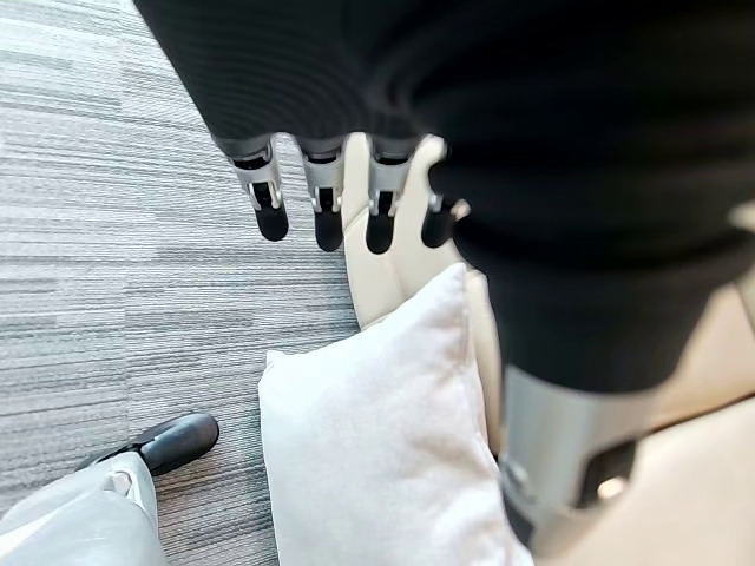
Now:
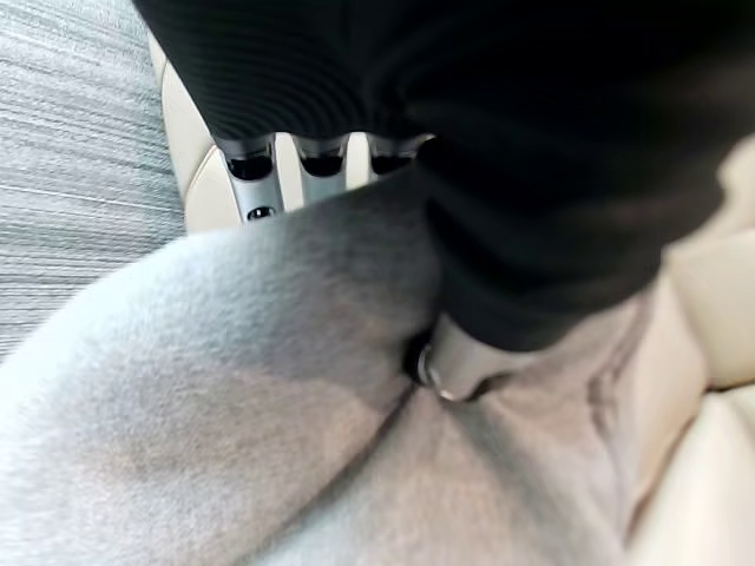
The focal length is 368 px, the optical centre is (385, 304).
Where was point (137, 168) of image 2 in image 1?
hidden
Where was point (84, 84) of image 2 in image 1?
hidden
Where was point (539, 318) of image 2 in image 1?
on the gripper
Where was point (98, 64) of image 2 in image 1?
hidden
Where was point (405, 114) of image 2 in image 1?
on the gripper
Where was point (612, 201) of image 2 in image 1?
on the gripper
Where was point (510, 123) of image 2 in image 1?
on the gripper
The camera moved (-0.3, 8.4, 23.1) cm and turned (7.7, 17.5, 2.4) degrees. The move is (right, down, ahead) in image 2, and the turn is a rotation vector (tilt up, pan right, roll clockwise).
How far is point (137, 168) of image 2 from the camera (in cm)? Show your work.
Same point in image 1: hidden, so can't triangulate
Estimated depth ≈ 61.0 cm
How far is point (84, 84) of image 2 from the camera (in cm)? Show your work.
Same point in image 1: hidden, so can't triangulate
Estimated depth ≈ 61.1 cm
